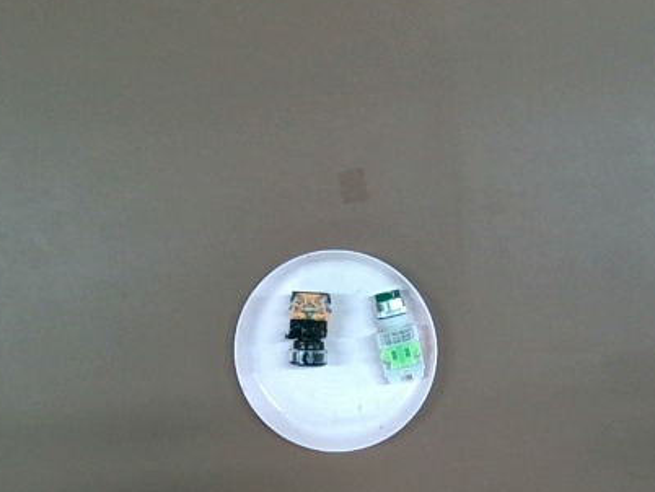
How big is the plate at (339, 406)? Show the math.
True span ≈ 18.5 cm
Opposite edges: (235, 351), (437, 351)
Span in the image = 437 − 235 = 202 px
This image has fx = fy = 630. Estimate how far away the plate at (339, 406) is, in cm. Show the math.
Depth = focal length × true span / span in the image = 630 × 18.5 / 202 = 57.7 cm
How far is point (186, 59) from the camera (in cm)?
56.8
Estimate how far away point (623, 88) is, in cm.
56.5
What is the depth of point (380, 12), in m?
0.56
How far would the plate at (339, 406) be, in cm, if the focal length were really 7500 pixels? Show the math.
Depth = focal length × true span / span in the image = 7500 × 18.5 / 202 = 686.9 cm
